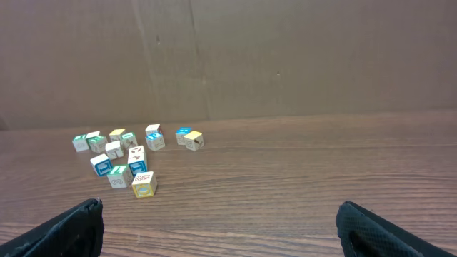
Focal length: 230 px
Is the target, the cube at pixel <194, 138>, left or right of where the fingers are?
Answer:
left
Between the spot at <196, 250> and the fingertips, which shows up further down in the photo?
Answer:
the spot at <196, 250>
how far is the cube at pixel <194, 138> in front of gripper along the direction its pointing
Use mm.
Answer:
374mm
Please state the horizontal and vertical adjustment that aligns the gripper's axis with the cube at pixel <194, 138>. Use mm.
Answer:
71mm to the left / 157mm down
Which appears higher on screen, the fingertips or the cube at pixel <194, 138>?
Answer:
the cube at pixel <194, 138>
